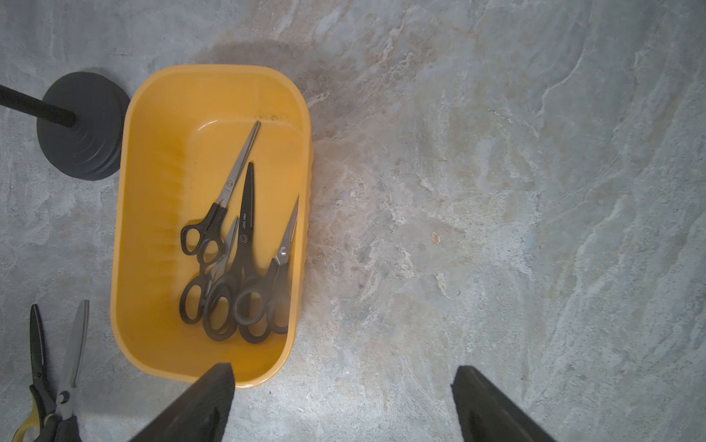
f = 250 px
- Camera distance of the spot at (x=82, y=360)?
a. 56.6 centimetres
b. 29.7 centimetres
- b. 29.7 centimetres
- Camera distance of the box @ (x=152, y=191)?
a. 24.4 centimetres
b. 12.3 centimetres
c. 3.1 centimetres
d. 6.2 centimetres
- a. 24.4 centimetres
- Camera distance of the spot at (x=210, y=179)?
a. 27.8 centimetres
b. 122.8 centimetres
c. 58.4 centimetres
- a. 27.8 centimetres
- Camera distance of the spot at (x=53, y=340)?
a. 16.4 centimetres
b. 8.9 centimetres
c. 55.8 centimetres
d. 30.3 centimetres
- d. 30.3 centimetres
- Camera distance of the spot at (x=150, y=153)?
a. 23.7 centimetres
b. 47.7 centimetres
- a. 23.7 centimetres
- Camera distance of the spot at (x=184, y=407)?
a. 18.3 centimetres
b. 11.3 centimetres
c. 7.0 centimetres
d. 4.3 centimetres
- c. 7.0 centimetres
